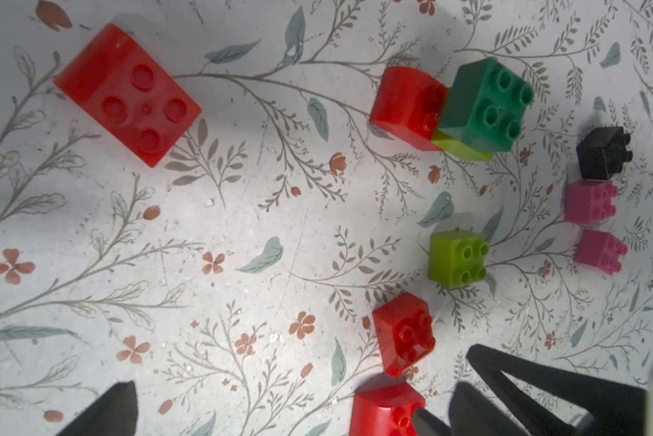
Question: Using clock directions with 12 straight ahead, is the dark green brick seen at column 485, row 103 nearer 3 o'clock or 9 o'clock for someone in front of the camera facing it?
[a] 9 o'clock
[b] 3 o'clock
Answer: a

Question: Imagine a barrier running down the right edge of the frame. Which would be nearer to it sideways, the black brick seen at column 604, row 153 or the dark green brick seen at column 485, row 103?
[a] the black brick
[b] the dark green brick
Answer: a

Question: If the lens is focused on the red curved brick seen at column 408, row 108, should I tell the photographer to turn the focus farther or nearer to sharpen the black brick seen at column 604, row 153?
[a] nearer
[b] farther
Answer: b

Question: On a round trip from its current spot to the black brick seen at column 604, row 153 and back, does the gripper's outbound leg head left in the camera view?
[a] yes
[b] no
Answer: b

